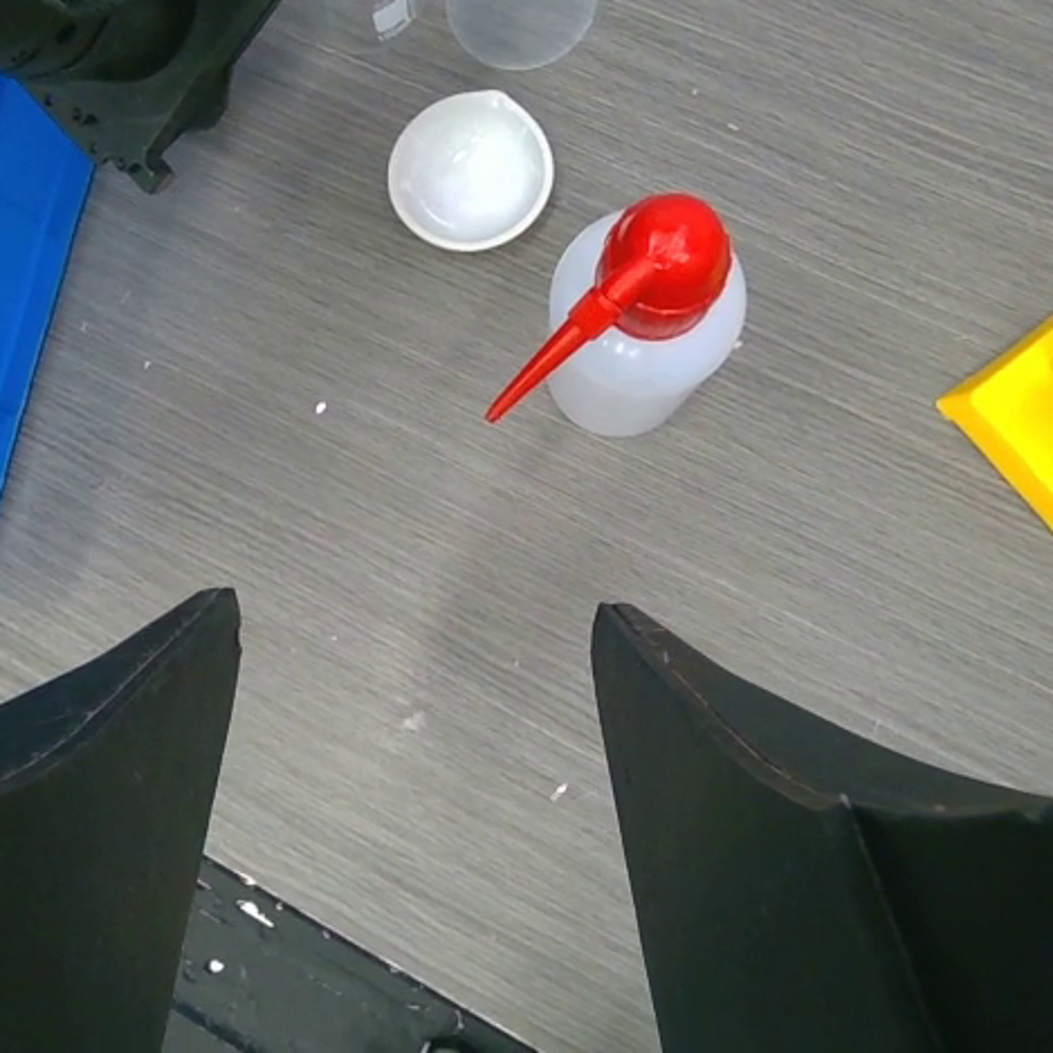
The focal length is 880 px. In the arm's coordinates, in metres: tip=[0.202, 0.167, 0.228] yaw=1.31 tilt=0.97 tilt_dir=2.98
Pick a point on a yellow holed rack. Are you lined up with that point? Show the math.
Yellow holed rack: pixel (1049, 411)
Spot straight below the gripper: (490, 604)
Error right in the image ≈ 0.210 m
Error up in the image ≈ 0.075 m
Image right, in the arm's axes = (cos(yaw), sin(yaw)) = (cos(1.31), sin(1.31)) = (0.258, 0.966)
Image up, in the arm's axes = (-sin(yaw), cos(yaw)) = (-0.966, 0.258)
Move = error right × image right + error up × image up = 0.210 × (0.258, 0.966) + 0.075 × (-0.966, 0.258) = (-0.018, 0.222) m
Goal = tip + move = (0.202, 0.167) + (-0.018, 0.222) = (0.184, 0.389) m
Length of the move = √((-0.018)² + 0.222²) = 0.223 m
Lined up (within 0.02 m)? 0.223 ≥ 0.02, so no
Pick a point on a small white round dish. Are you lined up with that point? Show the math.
Small white round dish: pixel (472, 165)
Spot straight below the gripper: (490, 604)
Error right in the image ≈ -0.007 m
Error up in the image ≈ 0.177 m
Image right, in the arm's axes = (cos(yaw), sin(yaw)) = (cos(1.31), sin(1.31)) = (0.258, 0.966)
Image up, in the arm's axes = (-sin(yaw), cos(yaw)) = (-0.966, 0.258)
Move = error right × image right + error up × image up = -0.007 × (0.258, 0.966) + 0.177 × (-0.966, 0.258) = (-0.173, 0.039) m
Goal = tip + move = (0.202, 0.167) + (-0.173, 0.039) = (0.029, 0.206) m
Length of the move = √((-0.173)² + 0.039²) = 0.177 m
Lined up (within 0.02 m)? 0.177 ≥ 0.02, so no
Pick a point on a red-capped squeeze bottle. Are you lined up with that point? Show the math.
Red-capped squeeze bottle: pixel (645, 295)
Spot straight below the gripper: (490, 604)
Error right in the image ≈ 0.048 m
Error up in the image ≈ 0.080 m
Image right, in the arm's axes = (cos(yaw), sin(yaw)) = (cos(1.31), sin(1.31)) = (0.258, 0.966)
Image up, in the arm's axes = (-sin(yaw), cos(yaw)) = (-0.966, 0.258)
Move = error right × image right + error up × image up = 0.048 × (0.258, 0.966) + 0.080 × (-0.966, 0.258) = (-0.065, 0.067) m
Goal = tip + move = (0.202, 0.167) + (-0.065, 0.067) = (0.137, 0.234) m
Length of the move = √((-0.065)² + 0.067²) = 0.093 m
Lined up (within 0.02 m)? 0.093 ≥ 0.02, so no
